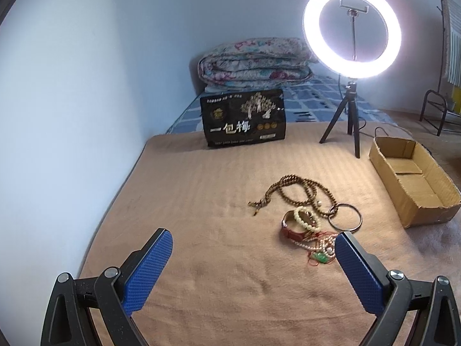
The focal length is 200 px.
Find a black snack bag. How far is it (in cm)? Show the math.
Position in the image: (251, 117)
Opposite edges: (202, 122), (284, 114)
Span in pixels = √((284 − 202)² + (122 − 114)²) = 82 px
Real span ≈ 23.6 cm
Depth = focal length × real span ÷ span in pixels = 200 × 23.6 ÷ 82 = 57.6 cm
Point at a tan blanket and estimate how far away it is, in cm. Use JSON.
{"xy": [235, 289], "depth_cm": 25.7}
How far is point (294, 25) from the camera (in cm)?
123.5
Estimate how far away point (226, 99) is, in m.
0.51
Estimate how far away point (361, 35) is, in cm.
33.6
